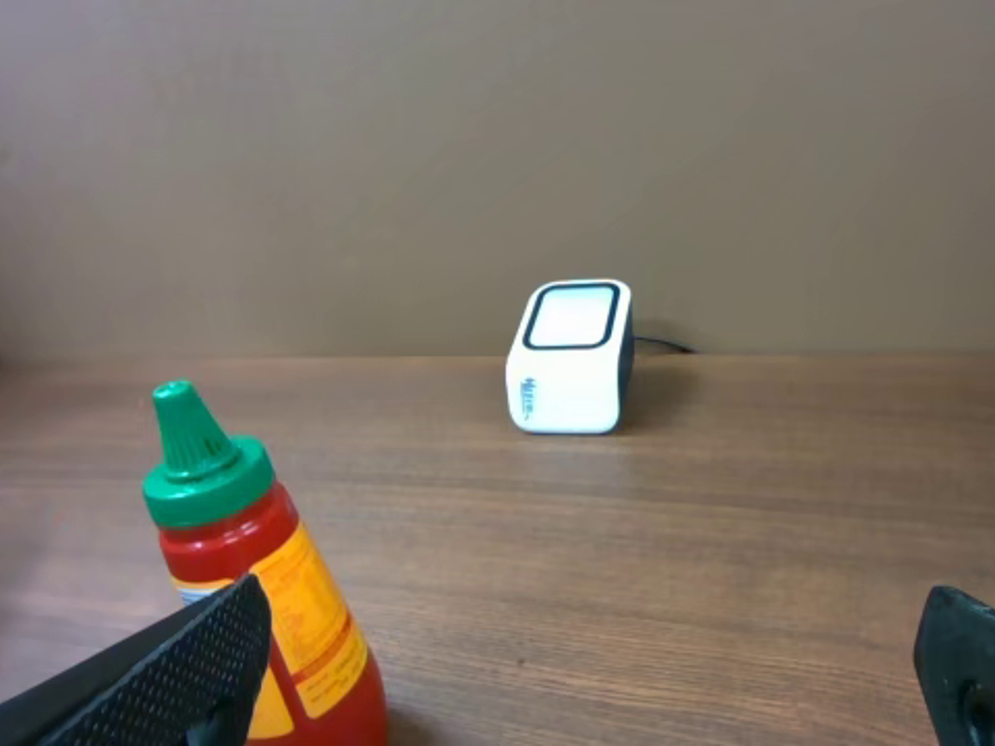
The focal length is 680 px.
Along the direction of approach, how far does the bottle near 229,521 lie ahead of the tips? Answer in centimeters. 10.5 cm
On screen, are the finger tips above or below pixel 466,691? above
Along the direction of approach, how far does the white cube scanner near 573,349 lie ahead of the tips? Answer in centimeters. 40.4 cm
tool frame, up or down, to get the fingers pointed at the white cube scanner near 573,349 down
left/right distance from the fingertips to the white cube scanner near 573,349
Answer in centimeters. left: 1.8 cm
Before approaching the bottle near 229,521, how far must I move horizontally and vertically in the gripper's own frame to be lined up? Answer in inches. left: 4.7 in; down: 2.5 in
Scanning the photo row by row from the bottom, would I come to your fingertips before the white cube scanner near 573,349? yes
